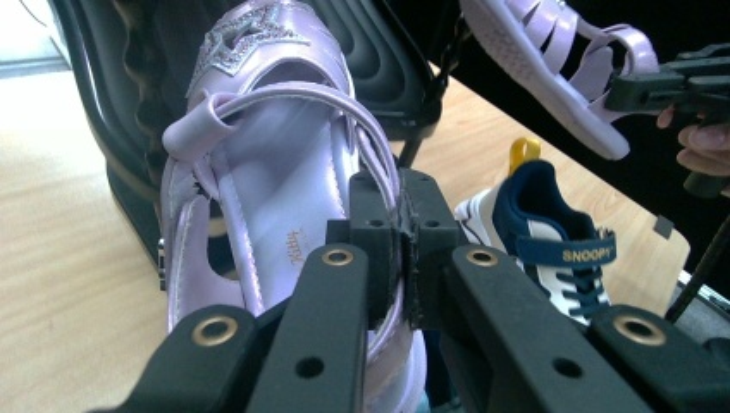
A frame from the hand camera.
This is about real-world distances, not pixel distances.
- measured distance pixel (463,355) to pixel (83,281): 28.7 centimetres
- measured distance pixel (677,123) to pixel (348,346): 34.1 centimetres
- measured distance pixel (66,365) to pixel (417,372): 23.8 centimetres
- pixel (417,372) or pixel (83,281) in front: pixel (417,372)
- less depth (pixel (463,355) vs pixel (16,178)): pixel (463,355)
